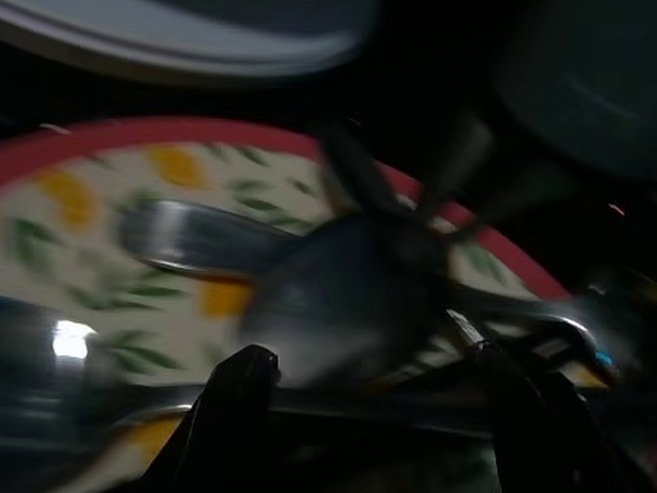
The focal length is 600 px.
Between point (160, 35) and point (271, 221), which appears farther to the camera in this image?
point (160, 35)

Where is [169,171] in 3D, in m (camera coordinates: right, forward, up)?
(-0.043, 0.162, 0.020)

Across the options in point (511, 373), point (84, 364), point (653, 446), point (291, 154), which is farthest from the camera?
point (291, 154)

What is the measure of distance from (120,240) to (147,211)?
11mm

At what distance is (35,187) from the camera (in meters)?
0.146

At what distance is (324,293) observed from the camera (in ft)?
0.474

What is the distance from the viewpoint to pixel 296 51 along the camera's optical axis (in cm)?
22.6

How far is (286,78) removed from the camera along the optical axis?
22.5 centimetres

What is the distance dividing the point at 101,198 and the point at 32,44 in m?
0.078

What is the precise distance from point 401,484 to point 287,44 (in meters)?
0.170

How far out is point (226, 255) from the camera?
0.149 m

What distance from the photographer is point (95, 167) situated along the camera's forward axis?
155 millimetres

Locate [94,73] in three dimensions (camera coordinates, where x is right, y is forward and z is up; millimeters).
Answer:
(-79, 203, 58)

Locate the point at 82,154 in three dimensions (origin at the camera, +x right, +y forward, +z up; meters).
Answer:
(-0.064, 0.156, 0.024)

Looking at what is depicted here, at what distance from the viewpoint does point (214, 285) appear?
0.476ft

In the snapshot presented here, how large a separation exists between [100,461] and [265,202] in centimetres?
8.0

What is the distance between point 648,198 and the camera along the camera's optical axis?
293 millimetres

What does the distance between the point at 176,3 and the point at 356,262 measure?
12.7 centimetres

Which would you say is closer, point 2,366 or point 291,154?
point 2,366

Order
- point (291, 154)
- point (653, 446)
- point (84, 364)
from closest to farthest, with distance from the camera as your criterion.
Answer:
point (84, 364) → point (653, 446) → point (291, 154)

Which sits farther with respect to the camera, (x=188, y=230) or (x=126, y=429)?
(x=188, y=230)

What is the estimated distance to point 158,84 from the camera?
0.691 feet
